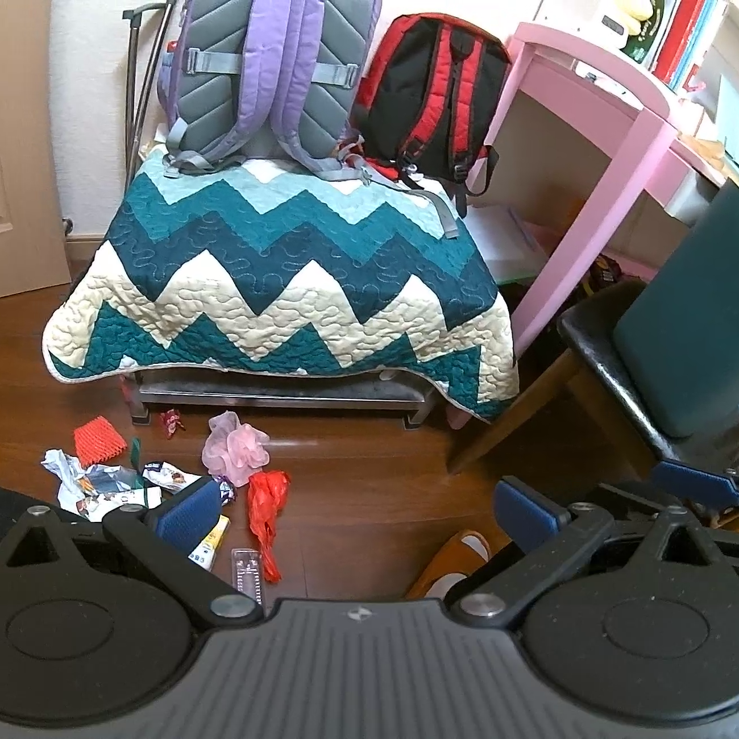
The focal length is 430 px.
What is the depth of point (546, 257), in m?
0.96
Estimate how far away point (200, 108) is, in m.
0.56
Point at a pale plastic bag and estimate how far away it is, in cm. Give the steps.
Pixel: (235, 452)
Opposite edges: (209, 434), (260, 469)
Span in the image = √((260 - 209)² + (469 - 434)²) = 62 px
Real span ≈ 10.4 cm
Depth = focal length × real span / span in the image = 430 × 10.4 / 62 = 72.1 cm
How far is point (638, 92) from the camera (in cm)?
38.8
